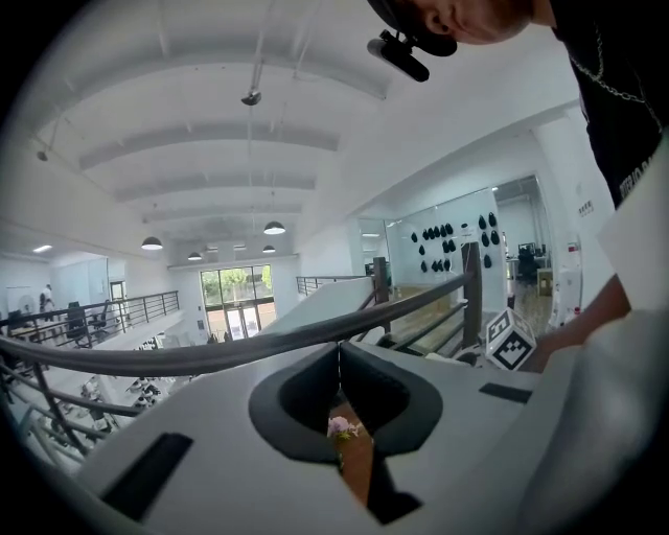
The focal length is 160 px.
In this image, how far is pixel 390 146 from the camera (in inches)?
67.03

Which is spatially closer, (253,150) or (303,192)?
(253,150)

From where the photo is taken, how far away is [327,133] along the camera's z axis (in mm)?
2435

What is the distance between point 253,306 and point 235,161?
572.9 cm

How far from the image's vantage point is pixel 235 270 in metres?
6.092

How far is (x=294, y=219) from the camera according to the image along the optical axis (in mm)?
6016

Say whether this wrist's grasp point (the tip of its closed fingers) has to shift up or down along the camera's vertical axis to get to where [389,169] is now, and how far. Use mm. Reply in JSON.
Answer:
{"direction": "up", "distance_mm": 1299}

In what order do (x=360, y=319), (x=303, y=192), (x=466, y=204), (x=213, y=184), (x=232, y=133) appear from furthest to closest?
(x=303, y=192) → (x=213, y=184) → (x=466, y=204) → (x=232, y=133) → (x=360, y=319)

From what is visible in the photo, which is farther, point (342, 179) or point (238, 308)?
point (238, 308)

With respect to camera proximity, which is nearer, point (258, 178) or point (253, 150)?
point (253, 150)

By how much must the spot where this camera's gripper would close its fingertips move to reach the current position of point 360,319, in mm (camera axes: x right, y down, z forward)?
(86, 150, 467)

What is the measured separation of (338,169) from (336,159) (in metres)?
0.274

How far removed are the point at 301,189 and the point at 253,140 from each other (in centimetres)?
193.5

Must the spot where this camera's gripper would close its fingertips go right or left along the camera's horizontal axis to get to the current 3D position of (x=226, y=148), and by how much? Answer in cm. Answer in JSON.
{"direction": "left", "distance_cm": 206.1}

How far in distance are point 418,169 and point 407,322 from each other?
252.4 centimetres

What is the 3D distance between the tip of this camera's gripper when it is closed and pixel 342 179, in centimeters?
322.8

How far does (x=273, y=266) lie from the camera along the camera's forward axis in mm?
6555

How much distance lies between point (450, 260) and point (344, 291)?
248.1 cm

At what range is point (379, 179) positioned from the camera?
1.972m

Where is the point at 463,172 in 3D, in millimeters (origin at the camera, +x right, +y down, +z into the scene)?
(1975, -1438, 1818)

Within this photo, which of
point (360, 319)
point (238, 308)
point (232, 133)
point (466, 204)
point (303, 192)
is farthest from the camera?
point (238, 308)

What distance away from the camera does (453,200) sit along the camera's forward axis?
2662mm

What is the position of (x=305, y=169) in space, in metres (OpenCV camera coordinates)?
(-0.732, -2.379, 3.503)

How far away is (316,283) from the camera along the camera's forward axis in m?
4.846

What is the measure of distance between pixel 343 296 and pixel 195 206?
4.943 meters

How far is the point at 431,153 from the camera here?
1.258m

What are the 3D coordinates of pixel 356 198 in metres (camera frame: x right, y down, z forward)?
(0.361, -1.142, 2.506)
